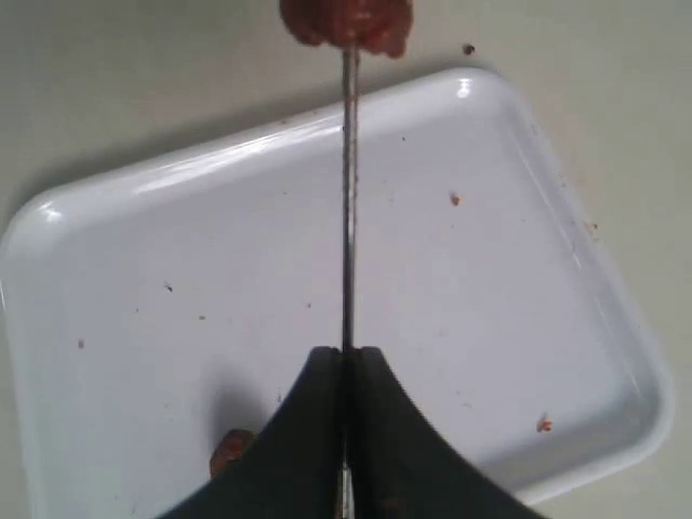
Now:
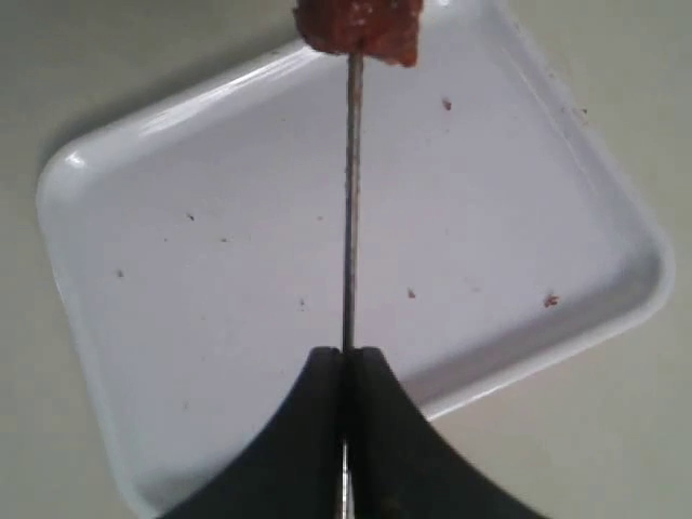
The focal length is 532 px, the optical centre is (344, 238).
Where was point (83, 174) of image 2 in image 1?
[55, 227]
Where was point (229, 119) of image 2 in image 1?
[224, 185]
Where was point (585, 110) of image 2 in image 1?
[595, 225]
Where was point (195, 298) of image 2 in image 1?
[163, 381]
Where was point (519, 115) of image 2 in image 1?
[526, 220]
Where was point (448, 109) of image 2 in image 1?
[455, 204]
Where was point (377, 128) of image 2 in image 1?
[380, 215]
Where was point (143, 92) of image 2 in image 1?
[133, 143]
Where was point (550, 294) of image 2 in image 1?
[544, 419]
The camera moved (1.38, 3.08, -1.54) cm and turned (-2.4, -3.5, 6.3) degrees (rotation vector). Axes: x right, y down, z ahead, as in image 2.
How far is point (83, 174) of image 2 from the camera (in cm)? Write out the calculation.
Same point in image 1: (55, 227)
Lens distortion: small
With the camera's turn undone = (55, 227) rotated by (2.4, 3.5, -6.3) degrees = (95, 234)
Disparity in y = 234 - 174 = 60 px
Pixels from centre = 234 - 238 = -4 px
Depth = (focal length × move down - pixels from centre × move ahead) / disparity = (532 × 3.08 - (-4) × (-1.54)) / 60 = (1638.56 - 6.16) / 60 = 1632.4 / 60 = 27.2 cm
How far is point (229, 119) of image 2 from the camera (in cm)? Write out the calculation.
Same point in image 1: (224, 185)
Lens distortion: small
With the camera's turn undone = (224, 185) rotated by (2.4, 3.5, -6.3) degrees = (251, 175)
Disparity in y = 175 - 119 = 56 px
Pixels from centre = 175 - 238 = -63 px
Depth = (focal length × move down - pixels from centre × move ahead) / disparity = (532 × 3.08 - (-63) × (-1.54)) / 56 = (1638.56 - 97.02) / 56 = 1541.54 / 56 = 27.5 cm
